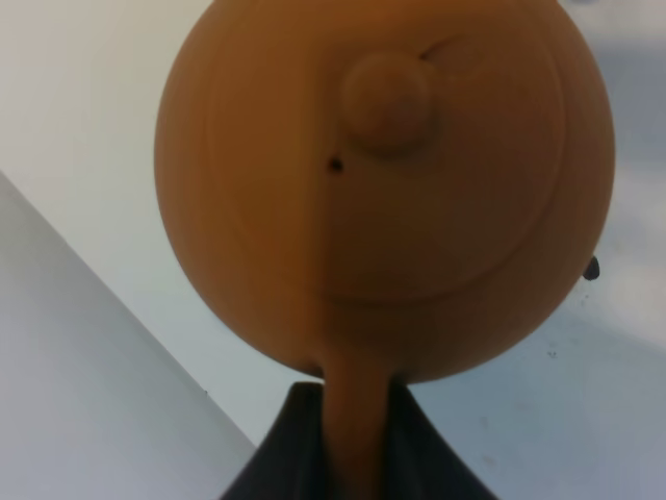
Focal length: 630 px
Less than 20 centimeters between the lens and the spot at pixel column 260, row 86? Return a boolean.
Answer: True
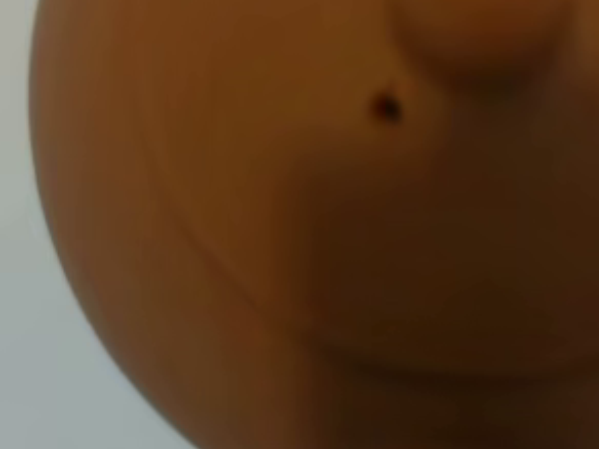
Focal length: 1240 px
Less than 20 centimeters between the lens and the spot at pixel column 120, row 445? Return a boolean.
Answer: False
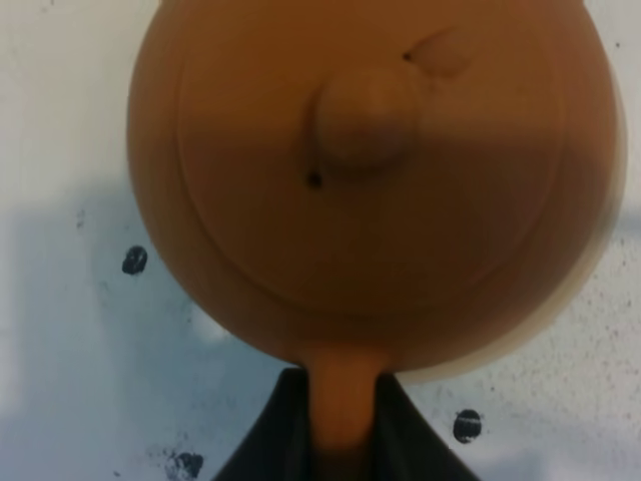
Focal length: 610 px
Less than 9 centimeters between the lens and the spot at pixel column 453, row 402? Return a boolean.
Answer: False
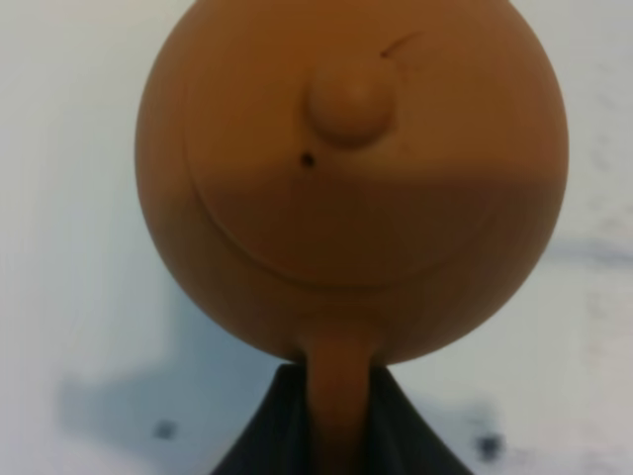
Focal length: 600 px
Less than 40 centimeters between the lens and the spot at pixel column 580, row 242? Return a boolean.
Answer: True
